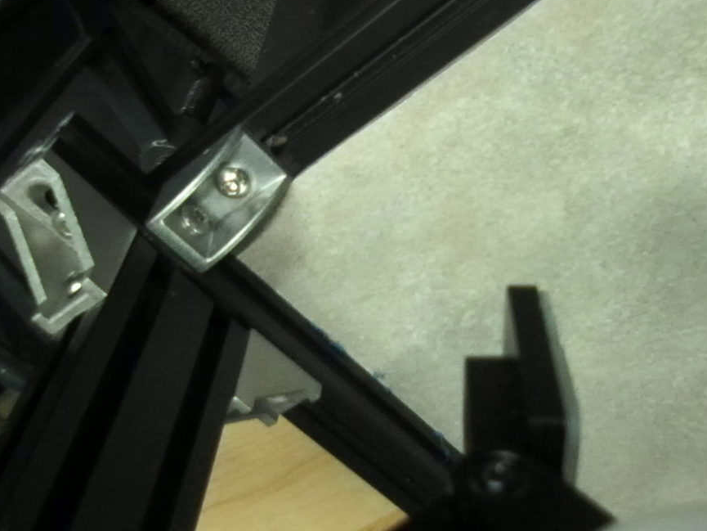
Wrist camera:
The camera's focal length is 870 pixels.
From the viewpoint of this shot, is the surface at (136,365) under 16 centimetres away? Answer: nope
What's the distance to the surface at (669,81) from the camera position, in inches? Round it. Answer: 8 inches
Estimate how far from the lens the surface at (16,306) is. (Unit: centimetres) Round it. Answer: 25 centimetres
